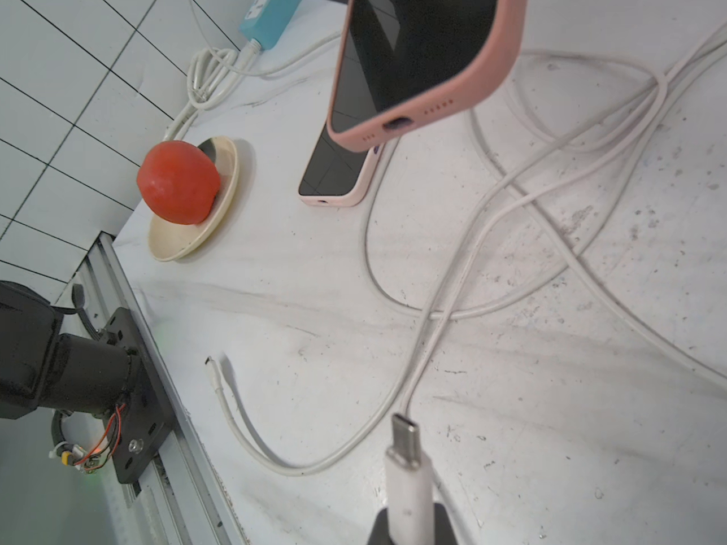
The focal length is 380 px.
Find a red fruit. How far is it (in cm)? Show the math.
Position in the image: (179, 183)
Endpoints: (161, 217), (196, 146)
Size in the image = sqrt((196 - 161)**2 + (217 - 146)**2) = 79 px
Real size ~ 7.8 cm
Depth = focal length * real size / size in the image = 380 * 7.8 / 79 = 37.5 cm
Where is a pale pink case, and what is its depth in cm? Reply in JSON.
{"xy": [477, 81], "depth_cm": 8.9}
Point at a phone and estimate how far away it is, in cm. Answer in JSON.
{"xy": [435, 25], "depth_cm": 11.0}
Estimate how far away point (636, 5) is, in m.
0.240
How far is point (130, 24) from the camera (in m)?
0.503
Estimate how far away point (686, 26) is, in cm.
21.9
